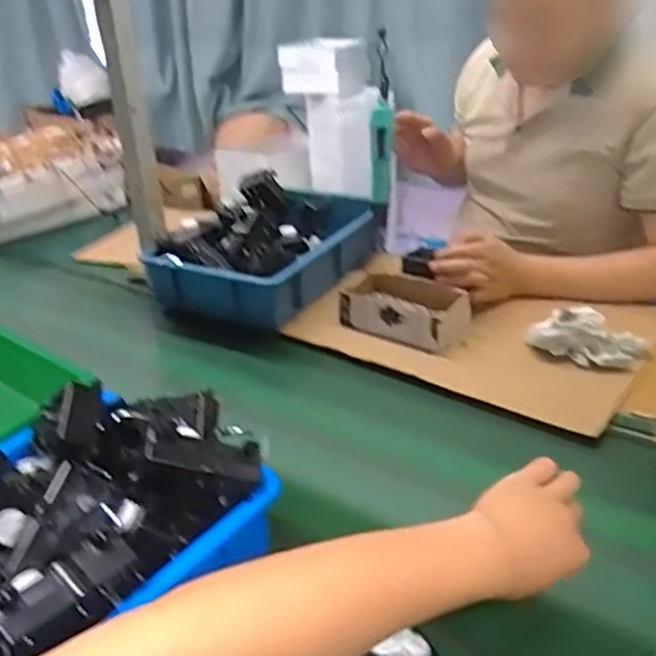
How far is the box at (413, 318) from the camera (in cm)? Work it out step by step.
Endpoints: (341, 291), (470, 328)
Real size ≈ 20.3 cm
Size in the image = √((470 - 341)² + (328 - 291)²) = 134 px
Focal length ≈ 680 px
Depth = focal length · real size / size in the image = 680 · 20.3 / 134 = 103.0 cm
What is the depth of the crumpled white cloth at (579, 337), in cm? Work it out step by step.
Endpoints: (533, 323), (633, 365)
Real size ≈ 14.7 cm
Size in the image = √((633 - 533)² + (365 - 323)²) = 108 px
Depth = focal length · real size / size in the image = 680 · 14.7 / 108 = 92.6 cm
